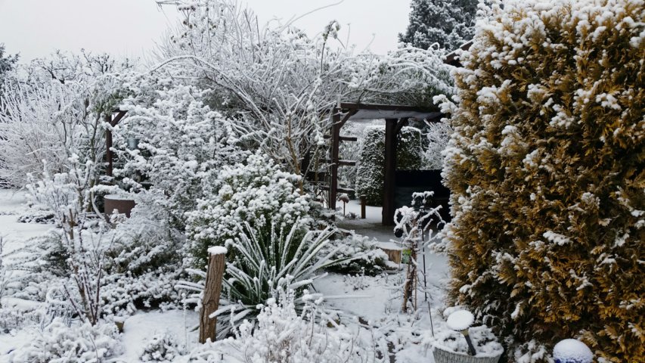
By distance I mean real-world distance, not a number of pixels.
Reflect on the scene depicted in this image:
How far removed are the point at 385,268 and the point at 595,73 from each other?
362 cm

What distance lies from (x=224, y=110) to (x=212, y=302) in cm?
451

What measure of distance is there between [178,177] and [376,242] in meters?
2.68

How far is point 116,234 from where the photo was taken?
4.69 metres

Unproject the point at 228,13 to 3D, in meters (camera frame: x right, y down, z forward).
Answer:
(-1.64, -2.93, 7.98)

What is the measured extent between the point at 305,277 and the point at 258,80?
348cm

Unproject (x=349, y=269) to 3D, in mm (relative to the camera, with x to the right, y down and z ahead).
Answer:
(327, 1057, 5473)

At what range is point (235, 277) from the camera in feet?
12.7

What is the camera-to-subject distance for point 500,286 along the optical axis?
124 inches

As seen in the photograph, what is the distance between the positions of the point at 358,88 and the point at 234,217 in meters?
3.64

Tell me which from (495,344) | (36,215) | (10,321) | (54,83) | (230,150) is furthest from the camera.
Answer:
(54,83)

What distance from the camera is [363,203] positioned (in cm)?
1024

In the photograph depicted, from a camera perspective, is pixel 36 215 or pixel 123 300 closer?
pixel 123 300

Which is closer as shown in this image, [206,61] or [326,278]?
[326,278]

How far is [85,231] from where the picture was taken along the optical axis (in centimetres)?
438

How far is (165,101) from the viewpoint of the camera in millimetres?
5715

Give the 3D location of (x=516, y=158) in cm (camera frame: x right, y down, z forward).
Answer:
(123, -15, 289)

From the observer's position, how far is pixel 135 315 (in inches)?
163

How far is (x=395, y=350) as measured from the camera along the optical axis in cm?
347

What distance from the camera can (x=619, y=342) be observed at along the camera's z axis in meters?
2.43

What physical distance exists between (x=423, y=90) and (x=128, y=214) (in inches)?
204

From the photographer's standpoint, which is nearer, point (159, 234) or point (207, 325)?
point (207, 325)

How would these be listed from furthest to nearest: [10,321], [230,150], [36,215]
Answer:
[36,215] > [230,150] > [10,321]
